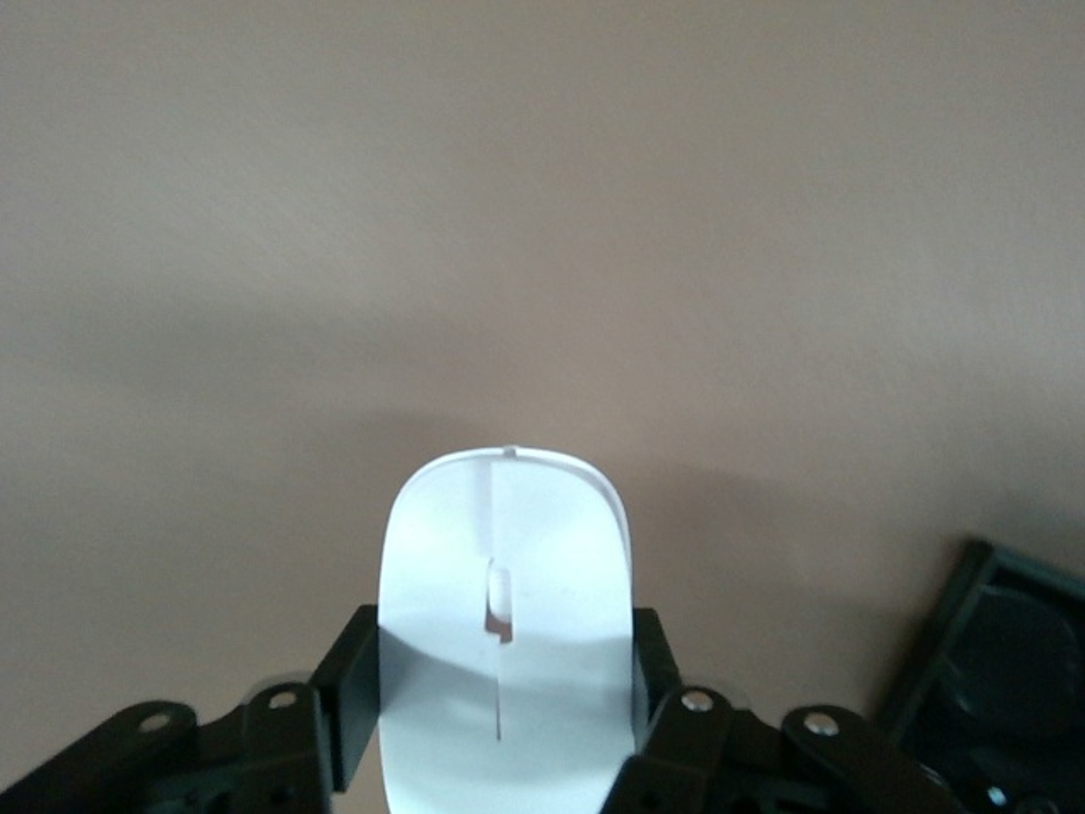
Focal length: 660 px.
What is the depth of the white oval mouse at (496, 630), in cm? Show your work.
Physical size ≈ 5.3 cm
Edges: (380, 632), (631, 629)
Size in the image = √((631 - 380)² + (632 - 629)²) = 251 px
Depth = focal length × physical size / size in the image = 660 × 5.3 / 251 = 13.9 cm
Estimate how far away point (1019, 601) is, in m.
0.197
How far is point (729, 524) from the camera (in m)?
0.217
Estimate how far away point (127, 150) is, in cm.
23.1
